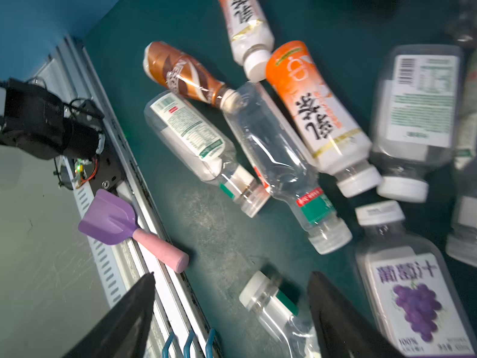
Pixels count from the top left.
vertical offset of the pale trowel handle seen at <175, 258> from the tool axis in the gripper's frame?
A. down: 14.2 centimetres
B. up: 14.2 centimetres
A. down: 14.2 centimetres

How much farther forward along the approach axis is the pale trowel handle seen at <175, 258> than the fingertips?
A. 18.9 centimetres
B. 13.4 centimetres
B. 13.4 centimetres

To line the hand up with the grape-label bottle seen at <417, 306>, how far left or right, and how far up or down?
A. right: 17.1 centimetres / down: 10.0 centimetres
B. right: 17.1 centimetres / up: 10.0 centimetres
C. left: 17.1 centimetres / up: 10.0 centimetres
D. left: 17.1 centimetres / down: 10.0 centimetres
A. right: 17.1 centimetres / down: 10.0 centimetres

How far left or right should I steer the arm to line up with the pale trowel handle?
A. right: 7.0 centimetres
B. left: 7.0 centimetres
B. left: 7.0 centimetres

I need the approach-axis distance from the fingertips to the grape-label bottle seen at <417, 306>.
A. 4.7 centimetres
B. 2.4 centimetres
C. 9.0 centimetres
A. 4.7 centimetres

